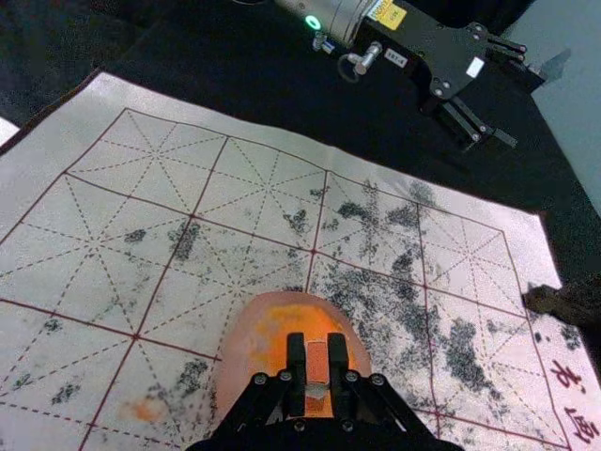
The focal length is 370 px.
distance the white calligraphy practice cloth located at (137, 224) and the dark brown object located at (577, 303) Roughly 35.8 cm.
